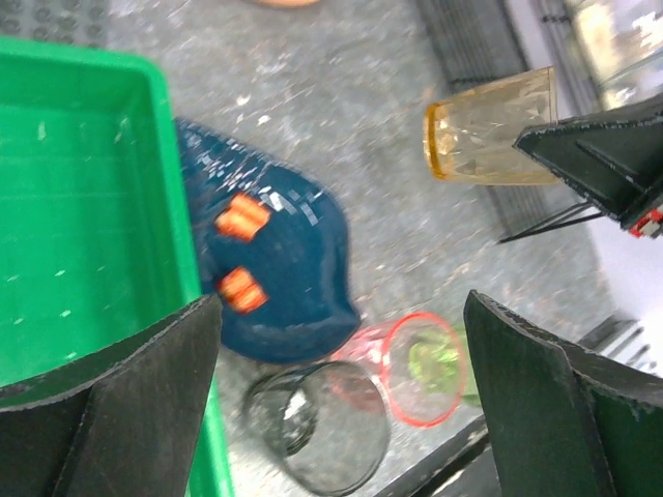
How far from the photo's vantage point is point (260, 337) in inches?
13.35

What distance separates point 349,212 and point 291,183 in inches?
3.22

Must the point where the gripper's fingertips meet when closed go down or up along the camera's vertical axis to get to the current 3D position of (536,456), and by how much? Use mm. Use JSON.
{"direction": "down", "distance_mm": 25}

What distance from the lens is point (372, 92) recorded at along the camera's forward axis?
1.611 feet

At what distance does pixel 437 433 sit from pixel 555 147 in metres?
0.301

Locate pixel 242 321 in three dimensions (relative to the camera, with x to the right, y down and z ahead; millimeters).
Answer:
(-66, 55, 339)

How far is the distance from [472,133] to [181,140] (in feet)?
0.696

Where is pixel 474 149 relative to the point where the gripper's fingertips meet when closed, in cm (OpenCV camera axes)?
(9.7, -8.9, 16.1)

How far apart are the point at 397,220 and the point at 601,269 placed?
16.23 inches

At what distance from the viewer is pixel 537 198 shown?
60.9 centimetres

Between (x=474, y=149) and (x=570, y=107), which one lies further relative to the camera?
(x=570, y=107)

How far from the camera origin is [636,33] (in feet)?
1.347

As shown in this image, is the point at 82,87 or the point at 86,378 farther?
the point at 82,87

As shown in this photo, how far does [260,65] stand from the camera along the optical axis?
421 millimetres

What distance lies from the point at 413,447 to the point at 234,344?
215mm

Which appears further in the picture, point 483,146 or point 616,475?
point 483,146

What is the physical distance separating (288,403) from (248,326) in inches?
2.51

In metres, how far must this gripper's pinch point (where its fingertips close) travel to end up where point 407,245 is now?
0.332

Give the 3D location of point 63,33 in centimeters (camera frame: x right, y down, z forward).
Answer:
(-19.4, -15.6, 32.7)

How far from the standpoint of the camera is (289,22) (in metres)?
0.450

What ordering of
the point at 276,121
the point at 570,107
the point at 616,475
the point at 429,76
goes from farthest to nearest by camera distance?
the point at 429,76
the point at 570,107
the point at 276,121
the point at 616,475

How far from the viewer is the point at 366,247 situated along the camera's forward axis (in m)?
0.441

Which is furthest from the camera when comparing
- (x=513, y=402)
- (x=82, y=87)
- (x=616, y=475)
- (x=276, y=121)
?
(x=276, y=121)

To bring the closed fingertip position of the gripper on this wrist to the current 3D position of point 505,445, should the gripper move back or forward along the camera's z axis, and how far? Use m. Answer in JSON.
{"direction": "back", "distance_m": 0.038}

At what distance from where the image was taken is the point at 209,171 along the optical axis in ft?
1.141

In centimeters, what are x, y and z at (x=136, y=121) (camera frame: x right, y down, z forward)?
(-14.2, -9.2, 32.8)

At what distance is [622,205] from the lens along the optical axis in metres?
0.267
